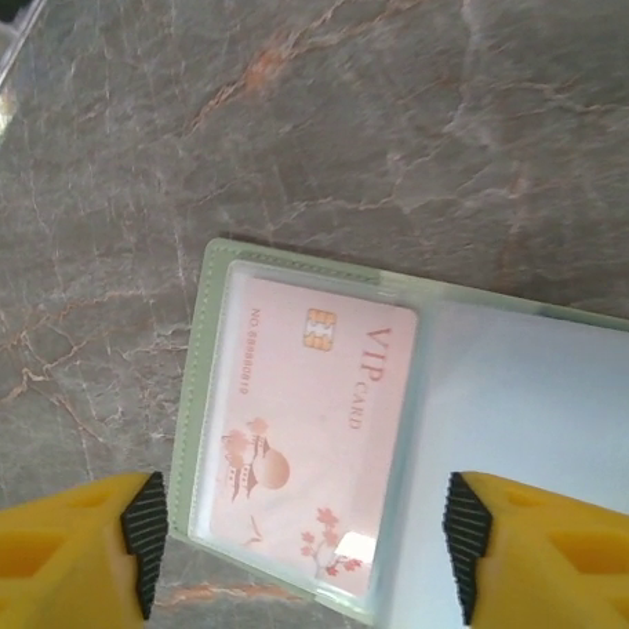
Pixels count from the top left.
- am I lined up on the pink VIP credit card at <305, 436> to within 2 centimeters
(yes/no)
- No.
- Give the lateral move that would center the gripper on the sage-green card holder at <574, 408>. (Unit: centimeters) Answer in a sentence.
- The left-right offset of the sage-green card holder at <574, 408> with respect to the end effector is 6.7 centimeters to the right.
- How far must the end effector move forward until its tips are level with the sage-green card holder at <574, 408> (centimeters)? Answer in a sentence.
- Along the tool axis, the sage-green card holder at <574, 408> sits beyond the tool tip by 3.9 centimeters.
- How far forward must the end effector still travel before its fingertips draw even with the pink VIP credit card at <305, 436> (centimeters)? Answer in a sentence.
- Measured along the approach axis, the fingertips are short of the pink VIP credit card at <305, 436> by 5.8 centimeters.
